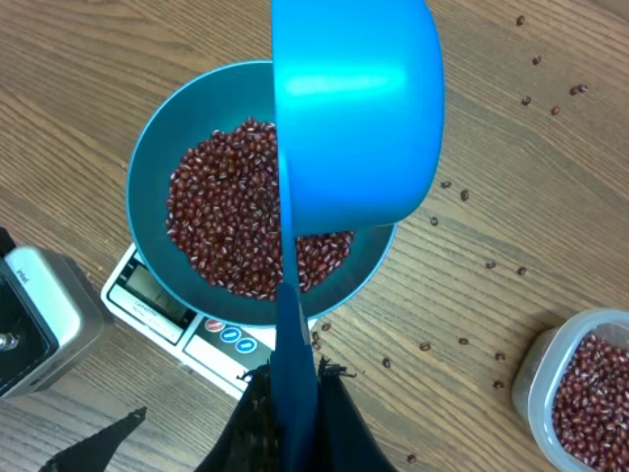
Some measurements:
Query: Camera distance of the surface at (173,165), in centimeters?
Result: 29.6 centimeters
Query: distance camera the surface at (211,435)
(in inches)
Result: 13.0 inches
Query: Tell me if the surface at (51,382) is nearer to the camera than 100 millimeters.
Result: no
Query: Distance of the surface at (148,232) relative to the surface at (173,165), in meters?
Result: 0.057 meters
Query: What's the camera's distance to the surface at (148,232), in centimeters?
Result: 26.5 centimeters
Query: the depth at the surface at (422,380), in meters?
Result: 0.346 meters
